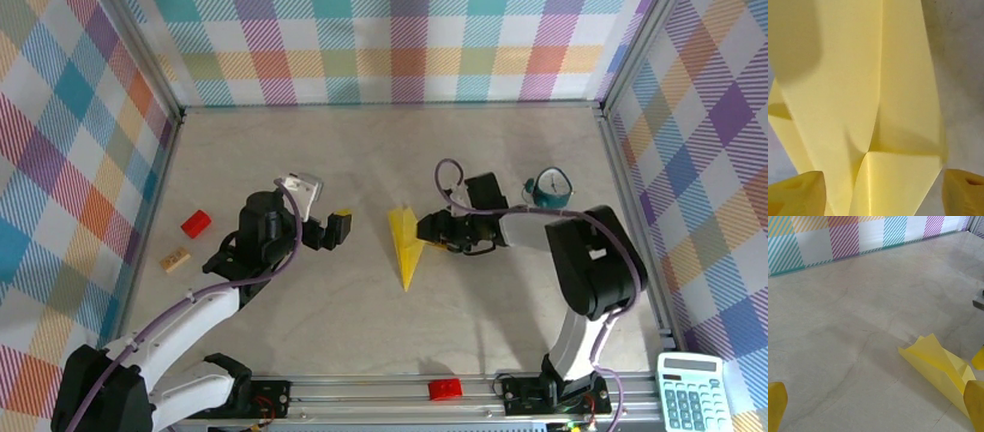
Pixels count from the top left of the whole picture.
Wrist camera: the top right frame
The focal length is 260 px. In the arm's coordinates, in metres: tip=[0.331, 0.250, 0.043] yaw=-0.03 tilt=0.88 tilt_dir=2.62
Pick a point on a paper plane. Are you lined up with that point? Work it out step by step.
Paper plane: pixel (848, 79)
Going straight down, the gripper lands at: (931, 163)
Error right in the picture ≈ -0.031 m
Error up in the picture ≈ 0.036 m
Picture right, in the arm's axes = (cos(yaw), sin(yaw)) = (cos(-0.03), sin(-0.03)) = (1.000, -0.030)
Picture up, in the arm's axes = (-sin(yaw), cos(yaw)) = (0.030, 1.000)
Move = error right * picture right + error up * picture up = -0.031 * (1.000, -0.030) + 0.036 * (0.030, 1.000) = (-0.030, 0.037) m
Target = tip + move = (0.331, 0.250) + (-0.030, 0.037) = (0.301, 0.287) m
Distance to move = sqrt((-0.030)^2 + 0.037^2) = 0.048 m
Lined up (within 0.02 m)? 0.048 >= 0.02, so no
